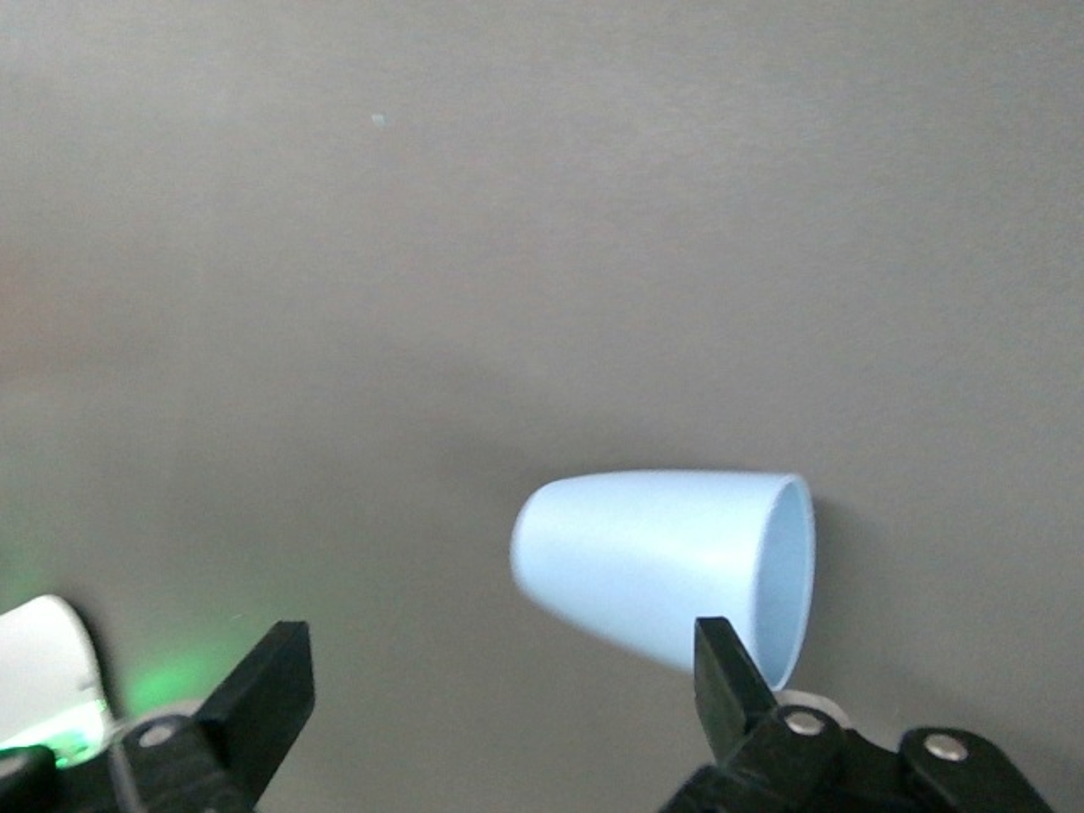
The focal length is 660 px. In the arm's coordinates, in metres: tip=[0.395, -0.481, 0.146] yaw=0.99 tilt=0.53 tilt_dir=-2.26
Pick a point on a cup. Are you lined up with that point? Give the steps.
Cup: at (630, 554)
Going straight down, the gripper lands at: (633, 577)
Gap right in the picture ~ -0.001 m
Gap up in the picture ~ 0.007 m
Picture right, in the arm's axes = (cos(yaw), sin(yaw)) = (cos(0.99), sin(0.99)) = (0.549, 0.836)
Picture up, in the arm's axes = (-sin(yaw), cos(yaw)) = (-0.836, 0.549)
Move = gap right * picture right + gap up * picture up = -0.001 * (0.549, 0.836) + 0.007 * (-0.836, 0.549) = (-0.006, 0.003) m
Target = tip + move = (0.395, -0.481) + (-0.006, 0.003) = (0.389, -0.478) m
Length of the move = sqrt((-0.006)**2 + 0.003**2) = 0.007 m
Lined up (within 0.02 m)? 0.007 < 0.02, so yes
